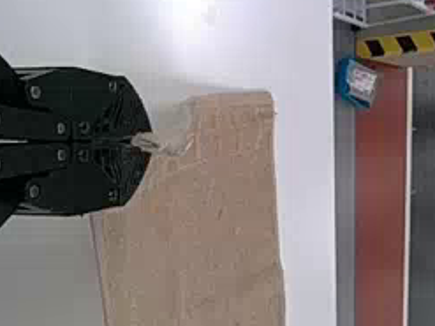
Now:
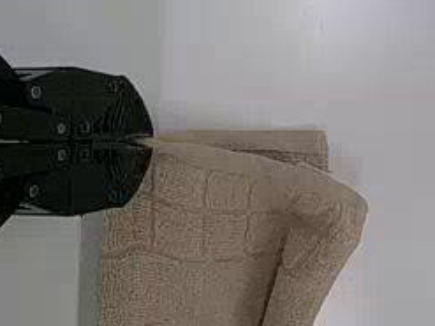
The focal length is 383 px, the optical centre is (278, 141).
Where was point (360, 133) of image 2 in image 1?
[253, 75]
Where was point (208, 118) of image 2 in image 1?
[161, 64]
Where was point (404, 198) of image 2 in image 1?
[286, 120]
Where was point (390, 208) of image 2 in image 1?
[279, 127]
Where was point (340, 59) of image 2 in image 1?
[235, 26]
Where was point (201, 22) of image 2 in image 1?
[150, 0]
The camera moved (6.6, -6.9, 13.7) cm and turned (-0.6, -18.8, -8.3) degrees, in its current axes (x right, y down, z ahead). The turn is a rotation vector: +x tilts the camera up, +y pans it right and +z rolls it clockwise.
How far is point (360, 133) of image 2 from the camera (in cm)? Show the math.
Same point in image 1: (253, 75)
Lens distortion: small
Corrected for the turn = (253, 75) rotated by (0.6, 18.8, 8.3) degrees = (391, 75)
Shift in y = 75 - 133 = -58 px
Pixels from centre = 75 - 141 = -66 px
Depth = (focal length × move down - pixels from centre × move ahead) / shift = (383 × (-6.9) - (-66) × 13.7) / (-58) = (-2642.7 - (-904.2)) / (-58) = -1738.5 / (-58) = 30.0 cm
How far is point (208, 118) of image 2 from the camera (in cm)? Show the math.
Same point in image 1: (161, 64)
Lens distortion: small
Corrected for the turn = (161, 64) rotated by (0.6, 18.8, 8.3) degrees = (302, 56)
Shift in x = 302 - 208 = 94 px
Pixels from centre = 302 - 278 = 24 px
Depth = (focal length × move right - pixels from centre × move ahead) / shift = (383 × 6.6 - 24 × 13.7) / 94 = (2527.8 - 328.8) / 94 = 2199 / 94 = 23.4 cm
